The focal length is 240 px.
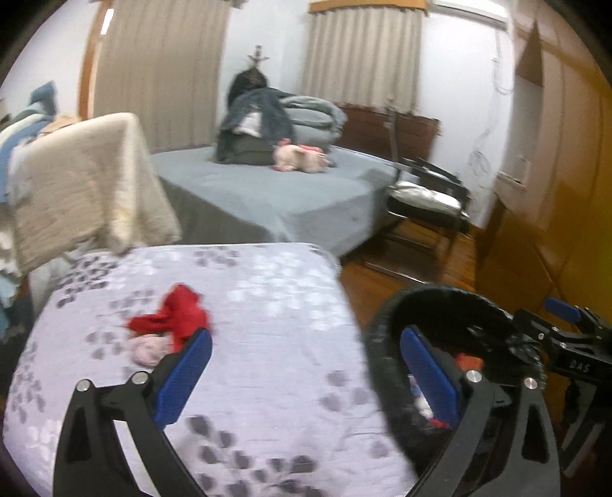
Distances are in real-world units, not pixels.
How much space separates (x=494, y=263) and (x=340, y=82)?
7.934 ft

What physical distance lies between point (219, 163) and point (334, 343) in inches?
55.40

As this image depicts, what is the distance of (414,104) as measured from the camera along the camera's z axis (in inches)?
70.31

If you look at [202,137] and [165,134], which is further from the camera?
[202,137]

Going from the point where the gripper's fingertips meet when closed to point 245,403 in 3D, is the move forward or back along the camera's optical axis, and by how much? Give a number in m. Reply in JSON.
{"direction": "forward", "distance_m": 0.083}

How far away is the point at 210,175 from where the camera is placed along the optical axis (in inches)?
41.58

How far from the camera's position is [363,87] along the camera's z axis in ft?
6.509

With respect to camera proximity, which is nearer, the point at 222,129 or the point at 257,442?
the point at 257,442

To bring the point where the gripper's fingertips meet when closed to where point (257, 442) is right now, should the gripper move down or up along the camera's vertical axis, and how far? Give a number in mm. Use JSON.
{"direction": "down", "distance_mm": 145}

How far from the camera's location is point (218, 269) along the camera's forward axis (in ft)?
1.297

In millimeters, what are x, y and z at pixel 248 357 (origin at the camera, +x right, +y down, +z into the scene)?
(-71, 118, 264)

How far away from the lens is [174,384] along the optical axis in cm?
6.8

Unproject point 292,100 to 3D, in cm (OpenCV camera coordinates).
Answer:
(-9.2, -105.2, 127.4)

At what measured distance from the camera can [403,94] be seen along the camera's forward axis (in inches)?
70.24

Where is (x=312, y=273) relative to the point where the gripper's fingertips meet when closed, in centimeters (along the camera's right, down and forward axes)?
(1.2, -1.2, 28.1)

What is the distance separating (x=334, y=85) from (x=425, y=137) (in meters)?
1.217

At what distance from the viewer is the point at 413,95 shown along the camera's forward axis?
1732 millimetres

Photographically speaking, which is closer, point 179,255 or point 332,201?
point 179,255

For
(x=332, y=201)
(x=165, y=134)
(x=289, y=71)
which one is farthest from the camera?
(x=289, y=71)

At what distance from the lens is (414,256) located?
1499 mm

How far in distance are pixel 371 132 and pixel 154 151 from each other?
91.08 inches

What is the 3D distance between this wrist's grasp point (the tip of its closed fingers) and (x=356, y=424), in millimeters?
164

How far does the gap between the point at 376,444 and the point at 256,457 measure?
0.398ft

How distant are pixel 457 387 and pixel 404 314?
327mm

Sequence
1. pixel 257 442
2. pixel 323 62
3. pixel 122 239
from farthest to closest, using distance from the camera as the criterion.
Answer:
pixel 323 62 > pixel 122 239 > pixel 257 442

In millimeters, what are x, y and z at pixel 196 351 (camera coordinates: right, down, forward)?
(-49, 41, 91)

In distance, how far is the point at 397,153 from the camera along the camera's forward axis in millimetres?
1028
